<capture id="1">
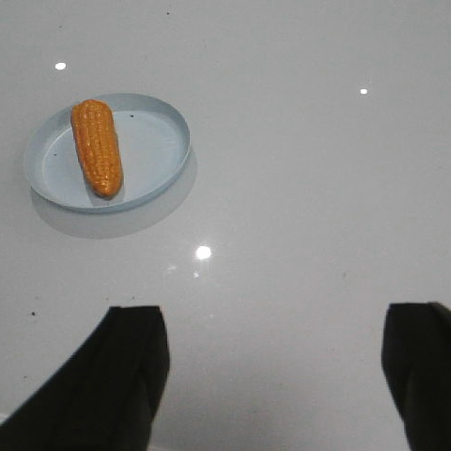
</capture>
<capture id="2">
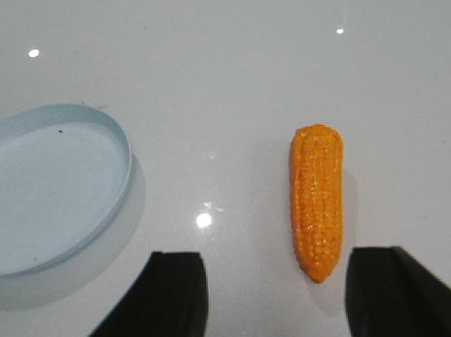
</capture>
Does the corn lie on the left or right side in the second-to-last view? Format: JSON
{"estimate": "left"}
